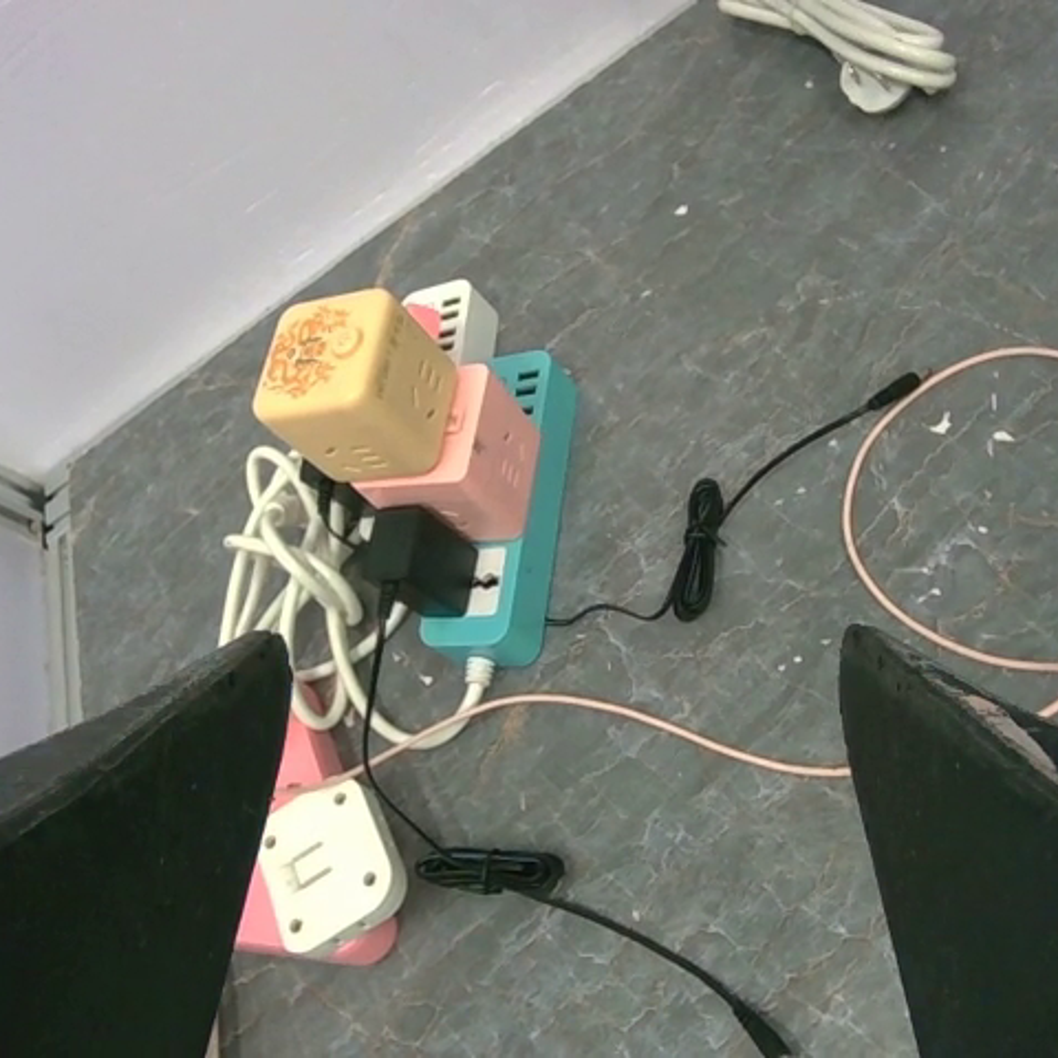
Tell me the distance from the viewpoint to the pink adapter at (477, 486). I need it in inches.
The pink adapter at (477, 486) sits about 16.0in away.
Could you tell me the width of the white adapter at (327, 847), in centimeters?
Probably around 5.9cm.
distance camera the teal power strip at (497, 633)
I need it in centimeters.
Looks like 42.8cm.
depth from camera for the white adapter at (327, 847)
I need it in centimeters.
Roughly 40.4cm from the viewpoint.
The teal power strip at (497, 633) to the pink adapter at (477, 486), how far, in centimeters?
My estimate is 6.9cm.
